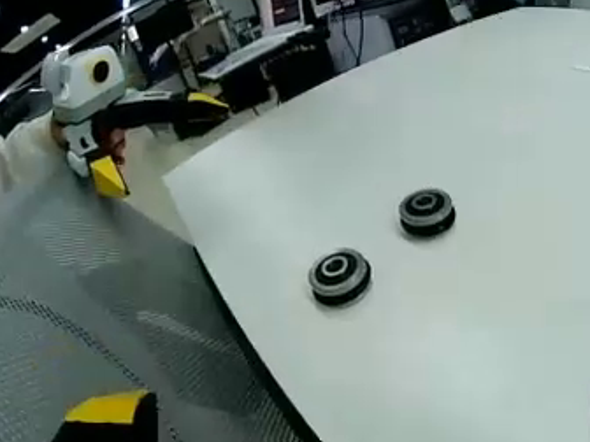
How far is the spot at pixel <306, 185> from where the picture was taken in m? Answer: approximately 0.407 metres
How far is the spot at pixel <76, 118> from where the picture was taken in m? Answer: approximately 0.318 metres
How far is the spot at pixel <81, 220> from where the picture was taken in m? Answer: approximately 0.289 metres
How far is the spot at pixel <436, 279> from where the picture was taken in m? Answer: approximately 0.232 metres
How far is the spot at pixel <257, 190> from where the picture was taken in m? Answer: approximately 0.446 metres
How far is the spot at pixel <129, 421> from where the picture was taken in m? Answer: approximately 0.088 metres
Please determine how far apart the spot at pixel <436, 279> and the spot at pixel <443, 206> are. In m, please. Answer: approximately 0.060 metres
